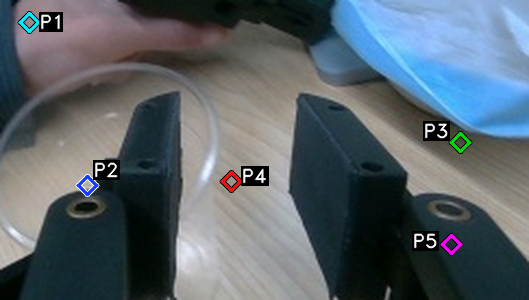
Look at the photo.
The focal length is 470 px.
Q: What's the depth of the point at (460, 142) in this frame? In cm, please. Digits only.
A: 24.8
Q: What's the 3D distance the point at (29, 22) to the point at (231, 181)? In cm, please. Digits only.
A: 13.0
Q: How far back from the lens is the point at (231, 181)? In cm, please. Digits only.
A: 23.9
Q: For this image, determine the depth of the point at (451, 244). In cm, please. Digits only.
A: 7.0
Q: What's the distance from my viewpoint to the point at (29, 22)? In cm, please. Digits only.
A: 21.9
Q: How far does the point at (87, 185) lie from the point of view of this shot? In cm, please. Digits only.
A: 24.0
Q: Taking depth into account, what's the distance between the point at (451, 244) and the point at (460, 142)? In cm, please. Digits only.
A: 19.1
